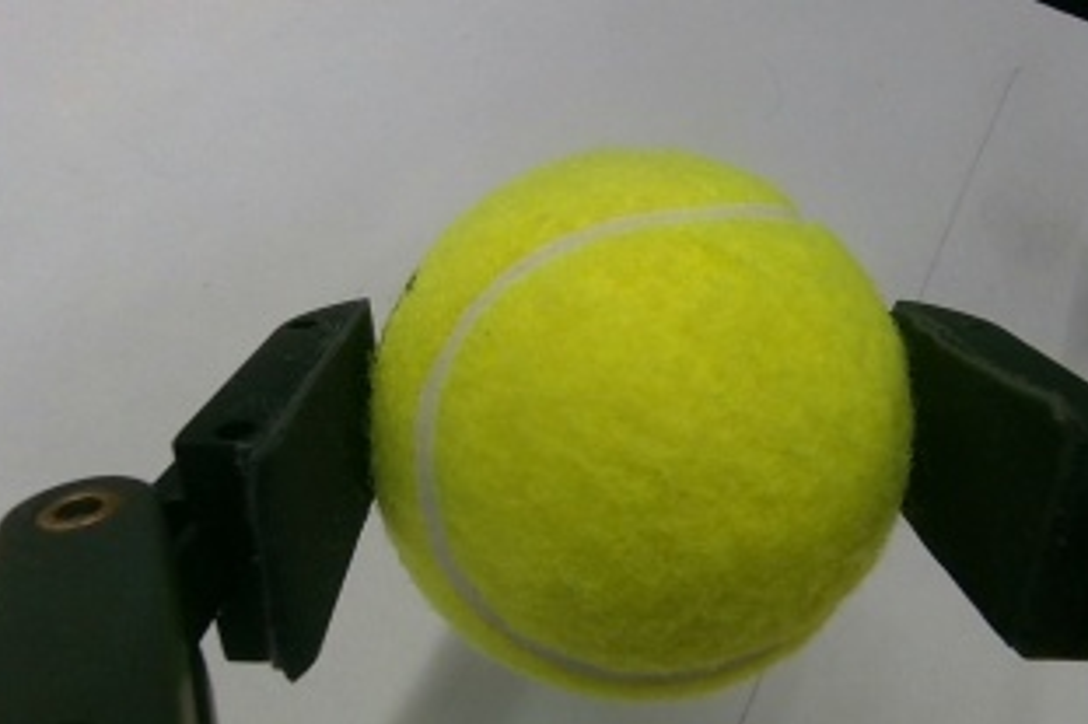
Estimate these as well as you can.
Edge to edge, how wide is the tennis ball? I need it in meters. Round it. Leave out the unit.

0.07

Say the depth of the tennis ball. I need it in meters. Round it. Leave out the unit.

0.08

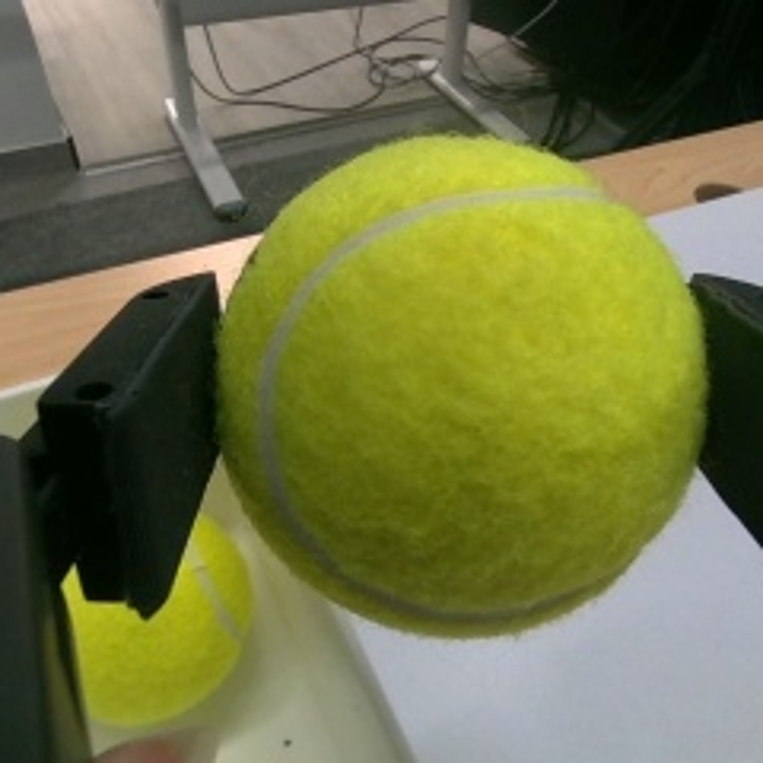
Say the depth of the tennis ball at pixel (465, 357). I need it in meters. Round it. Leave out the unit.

0.08

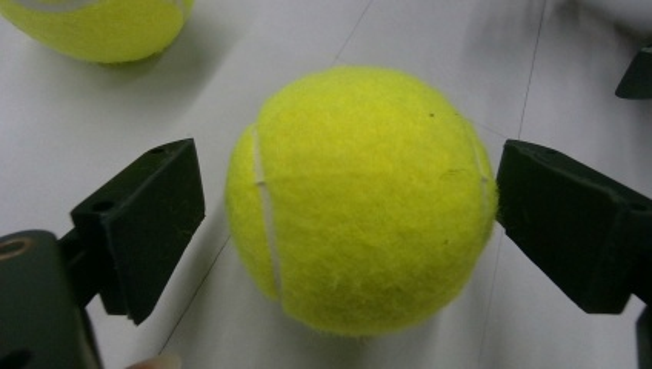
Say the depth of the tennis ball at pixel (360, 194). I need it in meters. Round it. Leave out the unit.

0.06

